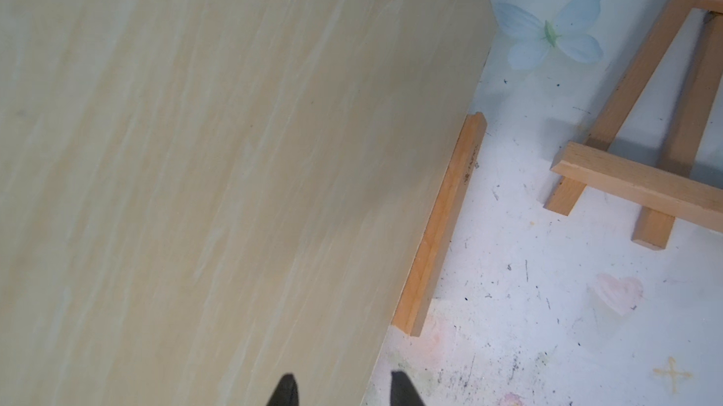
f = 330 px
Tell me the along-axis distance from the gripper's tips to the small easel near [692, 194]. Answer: 0.174 m
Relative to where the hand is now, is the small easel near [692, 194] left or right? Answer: right
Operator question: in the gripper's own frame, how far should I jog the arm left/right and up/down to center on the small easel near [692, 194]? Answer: right 0.280 m; down 0.025 m
